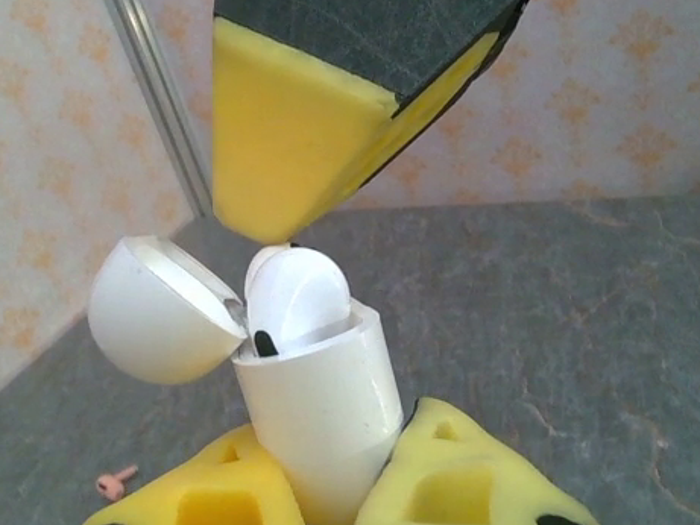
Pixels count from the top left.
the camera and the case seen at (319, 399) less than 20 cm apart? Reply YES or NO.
YES
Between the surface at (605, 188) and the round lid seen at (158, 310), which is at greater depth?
surface at (605, 188)
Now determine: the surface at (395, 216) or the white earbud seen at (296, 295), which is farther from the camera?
surface at (395, 216)
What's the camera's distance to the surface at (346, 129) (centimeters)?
10
